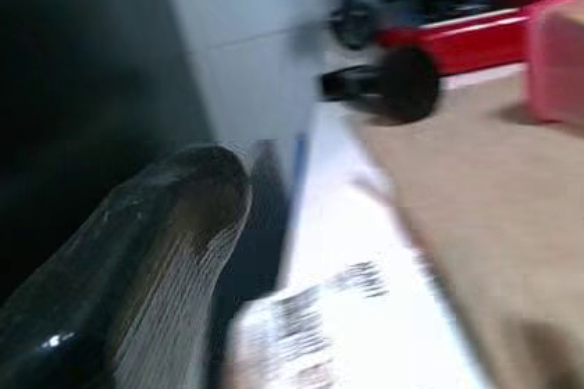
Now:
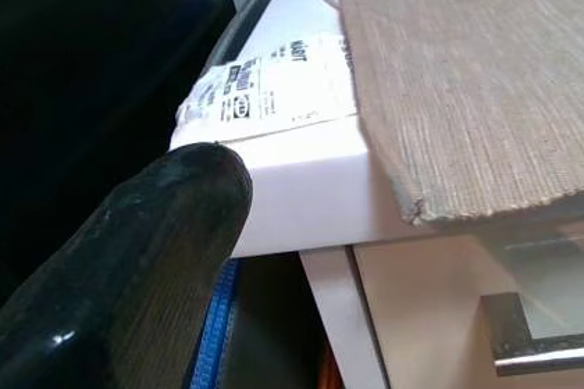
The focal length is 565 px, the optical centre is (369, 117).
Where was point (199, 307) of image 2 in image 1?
on the gripper
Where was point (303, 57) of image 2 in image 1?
[379, 291]
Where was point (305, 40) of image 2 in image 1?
[373, 262]
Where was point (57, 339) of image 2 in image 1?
on the gripper
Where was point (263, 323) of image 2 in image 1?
out of view
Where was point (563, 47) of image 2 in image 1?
out of view
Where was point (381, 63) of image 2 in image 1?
[491, 300]
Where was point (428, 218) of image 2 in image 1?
out of view
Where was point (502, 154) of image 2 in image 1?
out of view
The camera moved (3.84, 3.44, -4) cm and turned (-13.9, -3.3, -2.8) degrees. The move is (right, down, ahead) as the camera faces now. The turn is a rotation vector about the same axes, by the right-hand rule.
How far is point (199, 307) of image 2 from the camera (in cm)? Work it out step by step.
Match in image 1: it moves with the camera, so can't triangulate
Depth by eye ~ 8.1 cm
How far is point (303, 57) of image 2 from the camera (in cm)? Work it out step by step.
Match in image 1: (379, 291)
Lens distortion: small
With the camera's turn undone = (379, 291) rotated by (13.9, 3.3, 2.8) degrees = (406, 150)
Parallax in x = 406 - 303 = 103 px
Pixels from centre = 406 - 369 = 37 px
Depth = (focal length * move right - pixels from centre * move ahead) / parallax = (565 * 3.84 - 37 * (-4)) / 103 = (2169.6 - (-148)) / 103 = 2317.6 / 103 = 22.5 cm
